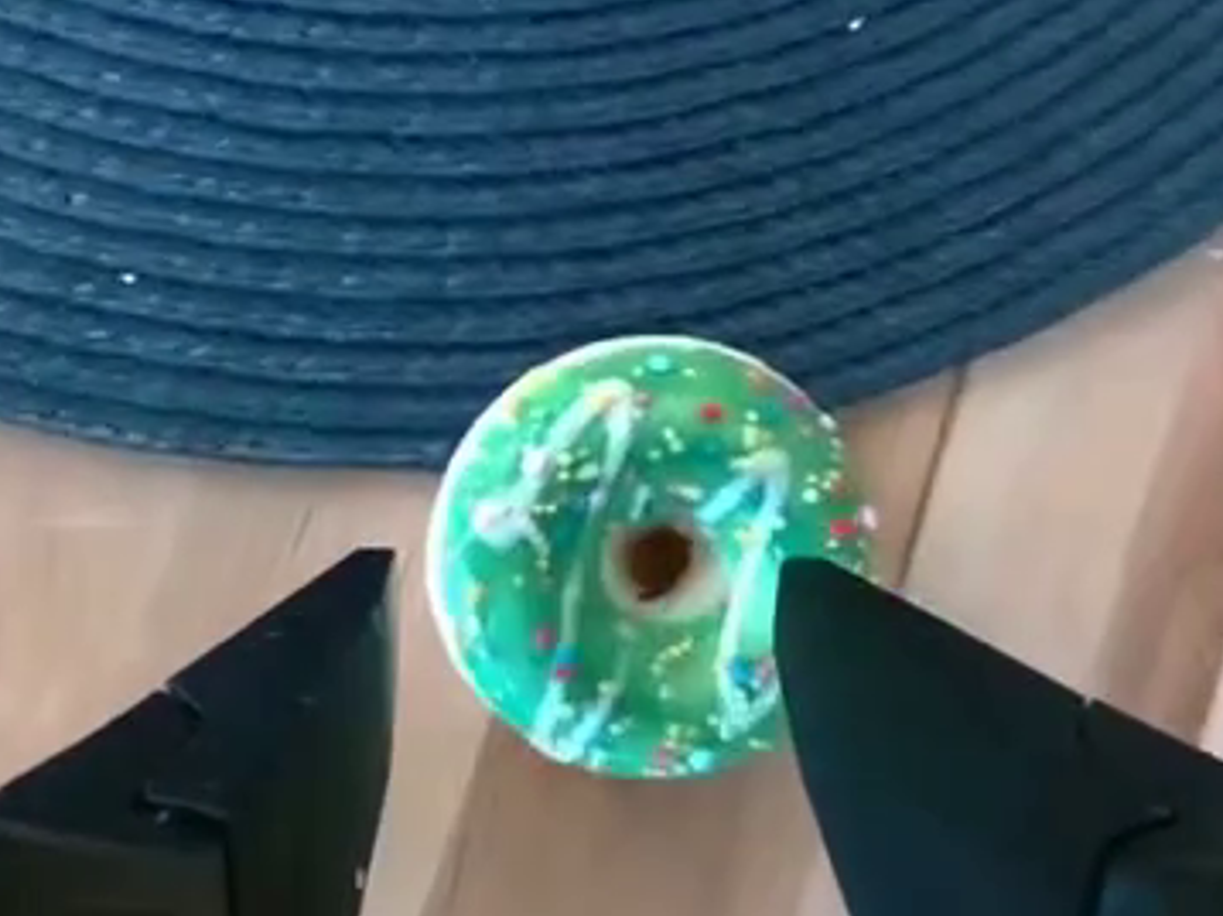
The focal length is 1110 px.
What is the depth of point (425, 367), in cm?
13.6
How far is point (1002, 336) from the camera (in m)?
0.14
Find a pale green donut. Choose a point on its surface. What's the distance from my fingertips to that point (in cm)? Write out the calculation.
Where the fingertips would meet: at (613, 612), depth ≈ 11.0 cm
Pale green donut: at (643, 480), depth ≈ 11.6 cm
Ahead = object depth − fingertip depth = 11.6 − 11.0 = 0.6 cm
Right of the fingertips ≈ 0.4 cm
Down from the fingertips ≈ -1.3 cm
Total distance = √(ahead² + right² + down²) = √(0.6² + 0.4² + (-1.3)²) = 1.5 cm
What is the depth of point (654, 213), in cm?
14.0
